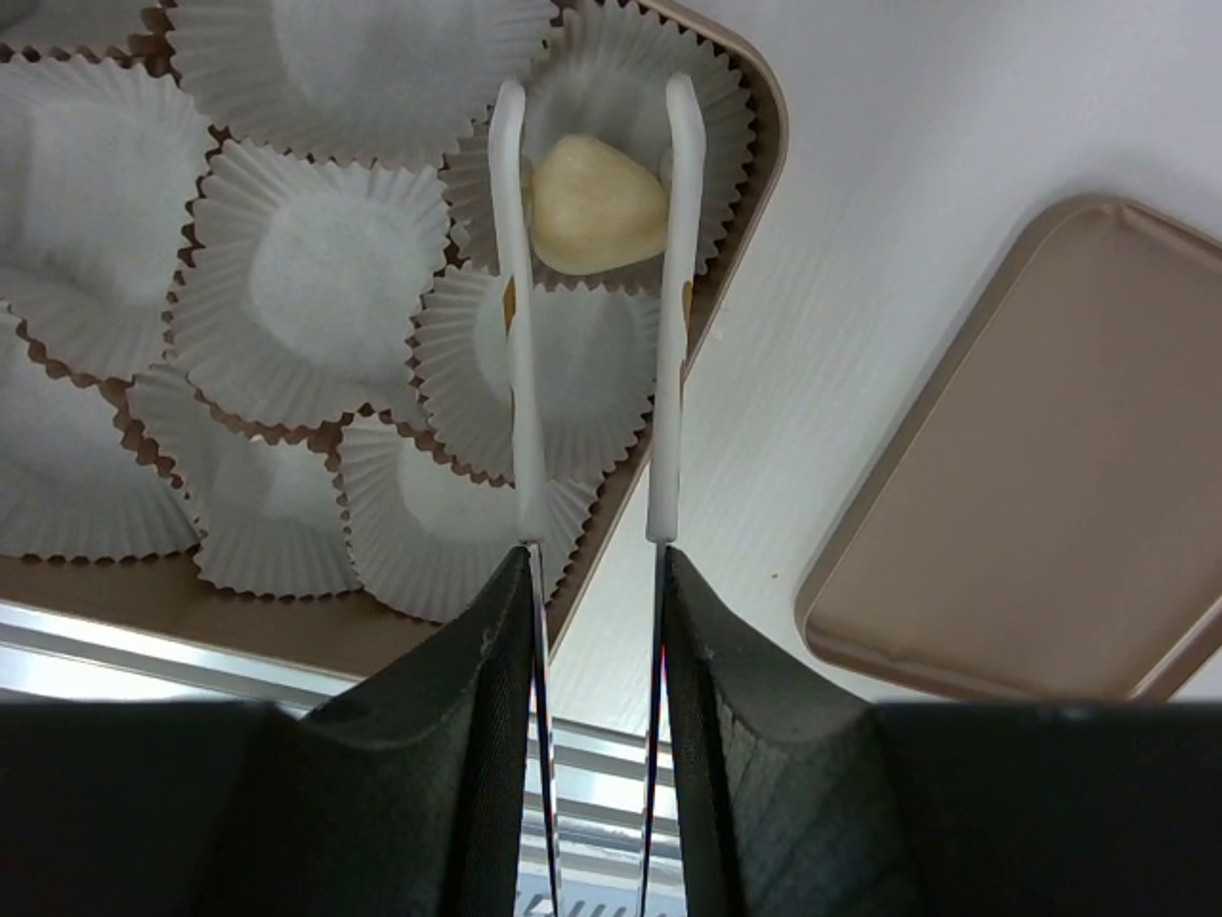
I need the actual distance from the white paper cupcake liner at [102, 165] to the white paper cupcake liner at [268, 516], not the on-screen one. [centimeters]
about 10.5 cm

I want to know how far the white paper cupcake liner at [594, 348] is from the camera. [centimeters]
about 22.6 cm

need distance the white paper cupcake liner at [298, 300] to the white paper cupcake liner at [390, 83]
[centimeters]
about 6.6 cm

